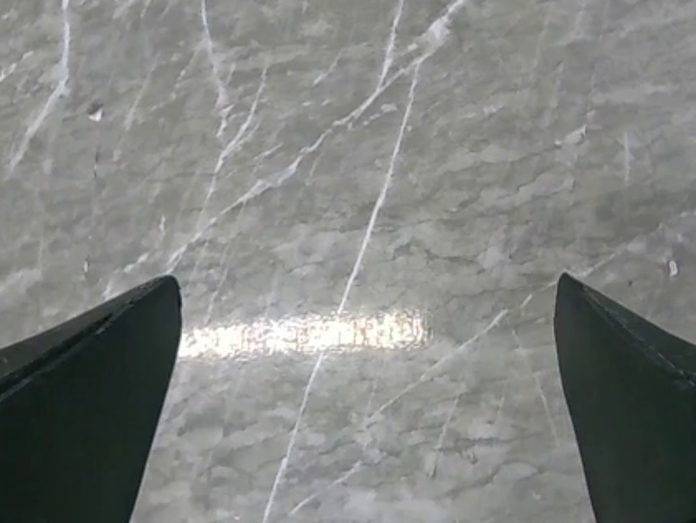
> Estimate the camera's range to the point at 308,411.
~350 mm
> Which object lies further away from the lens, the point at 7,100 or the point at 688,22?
the point at 7,100
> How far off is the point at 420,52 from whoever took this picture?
~373 mm
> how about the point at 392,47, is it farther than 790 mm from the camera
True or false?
false
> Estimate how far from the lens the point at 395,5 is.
~384 mm
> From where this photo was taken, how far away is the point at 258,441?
~355 mm
